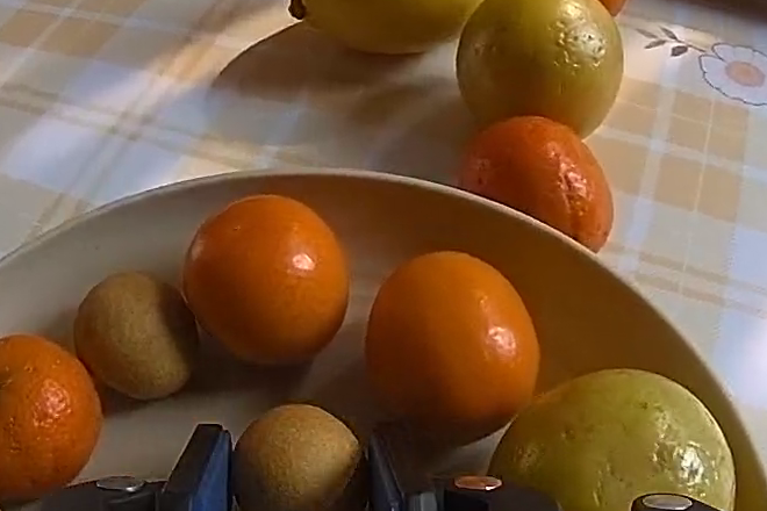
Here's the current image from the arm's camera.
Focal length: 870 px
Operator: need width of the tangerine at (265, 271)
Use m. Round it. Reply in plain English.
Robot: The physical width of the tangerine at (265, 271) comes out to 0.04m.
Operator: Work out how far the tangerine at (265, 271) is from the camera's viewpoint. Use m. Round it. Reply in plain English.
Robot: The distance between the camera and the tangerine at (265, 271) comes out to 0.17m.
